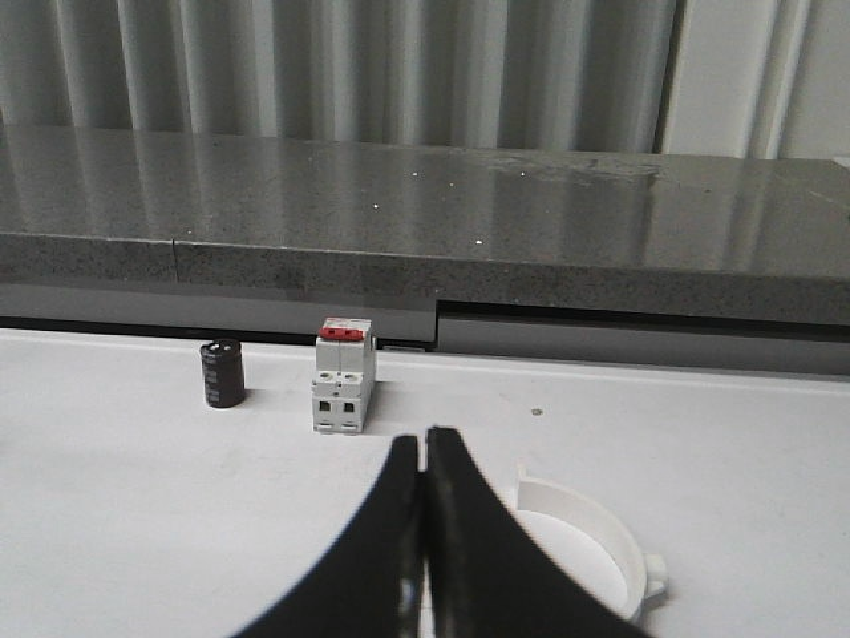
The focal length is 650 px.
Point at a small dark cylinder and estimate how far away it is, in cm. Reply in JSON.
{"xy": [222, 352], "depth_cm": 48.8}
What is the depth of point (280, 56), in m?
1.027
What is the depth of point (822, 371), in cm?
57.9
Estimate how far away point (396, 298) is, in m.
0.581
